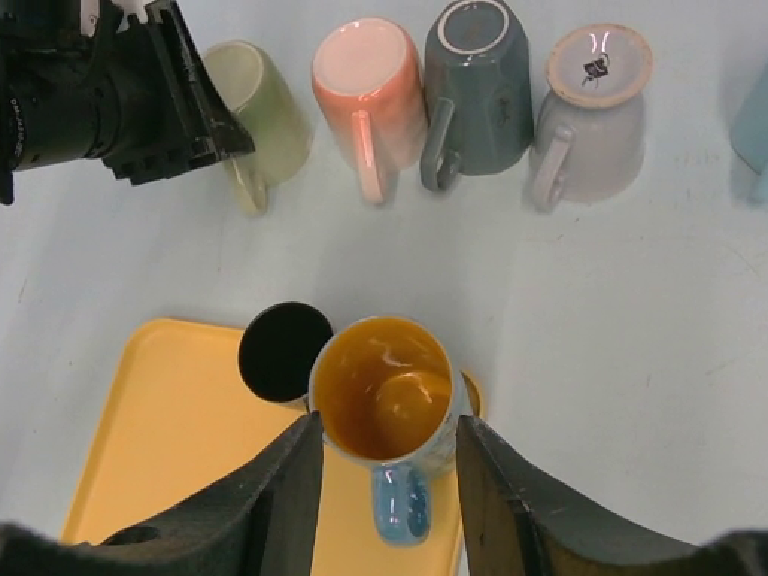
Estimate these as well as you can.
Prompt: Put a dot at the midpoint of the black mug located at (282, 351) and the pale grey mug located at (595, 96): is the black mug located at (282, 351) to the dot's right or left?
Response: Left

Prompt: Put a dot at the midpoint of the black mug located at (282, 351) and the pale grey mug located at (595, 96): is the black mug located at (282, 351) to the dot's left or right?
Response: Left

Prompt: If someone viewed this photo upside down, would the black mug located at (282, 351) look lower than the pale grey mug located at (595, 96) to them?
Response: No

